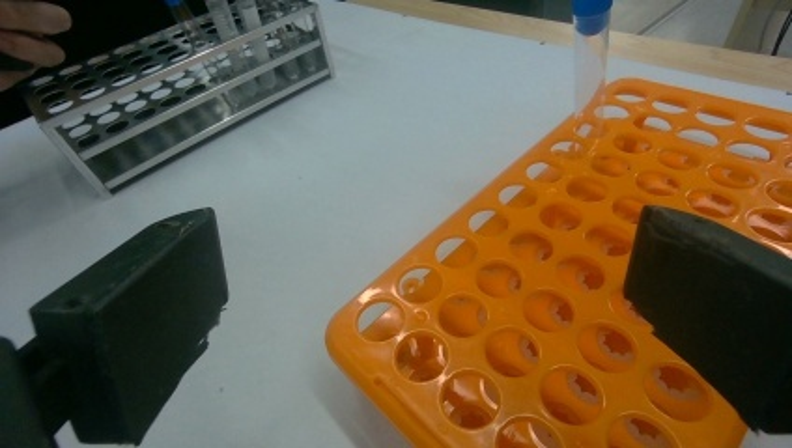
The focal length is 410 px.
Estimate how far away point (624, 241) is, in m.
0.167
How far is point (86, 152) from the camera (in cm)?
30.8
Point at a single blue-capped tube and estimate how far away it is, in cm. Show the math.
Location: (591, 51)
Edges: (576, 75), (606, 75)
Apparent size = 606 - 576 = 30 px
Real size ≈ 1.3 cm
Depth = focal length · real size / apparent size = 410 · 1.3 / 30 = 17.8 cm
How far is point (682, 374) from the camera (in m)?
0.130
